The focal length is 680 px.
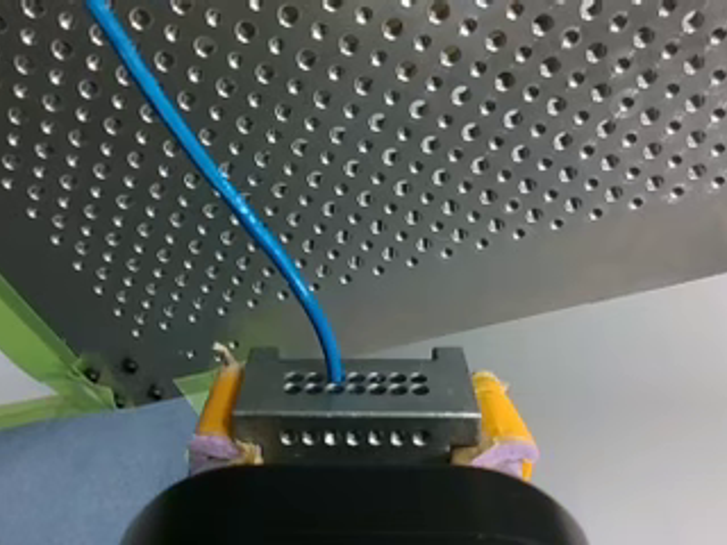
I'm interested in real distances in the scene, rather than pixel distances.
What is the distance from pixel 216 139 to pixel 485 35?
0.436ft

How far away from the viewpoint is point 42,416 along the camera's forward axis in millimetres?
503

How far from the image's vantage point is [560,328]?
0.455 meters

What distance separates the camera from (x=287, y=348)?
1.434ft

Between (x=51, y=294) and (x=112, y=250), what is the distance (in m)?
0.057

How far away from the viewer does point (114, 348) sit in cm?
43.6

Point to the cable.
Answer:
(196, 146)

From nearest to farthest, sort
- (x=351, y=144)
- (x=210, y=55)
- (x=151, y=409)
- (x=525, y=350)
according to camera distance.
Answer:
(x=210, y=55) → (x=351, y=144) → (x=525, y=350) → (x=151, y=409)

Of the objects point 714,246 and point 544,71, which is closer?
point 544,71

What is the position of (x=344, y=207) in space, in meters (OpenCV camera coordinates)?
(-0.010, -0.034, 0.361)

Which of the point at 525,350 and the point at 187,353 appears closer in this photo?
the point at 187,353

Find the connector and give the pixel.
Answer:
[353,414]

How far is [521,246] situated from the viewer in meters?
0.379

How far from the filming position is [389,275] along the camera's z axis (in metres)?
0.393

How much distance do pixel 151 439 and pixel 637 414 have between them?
413mm

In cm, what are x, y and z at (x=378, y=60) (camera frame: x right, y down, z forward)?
(0.7, -9.5, 30.9)

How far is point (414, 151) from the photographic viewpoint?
1.107ft

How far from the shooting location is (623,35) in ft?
0.982

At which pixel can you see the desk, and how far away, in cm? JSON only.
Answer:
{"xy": [546, 137], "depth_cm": 33.3}

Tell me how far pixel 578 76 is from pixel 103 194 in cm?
24.0
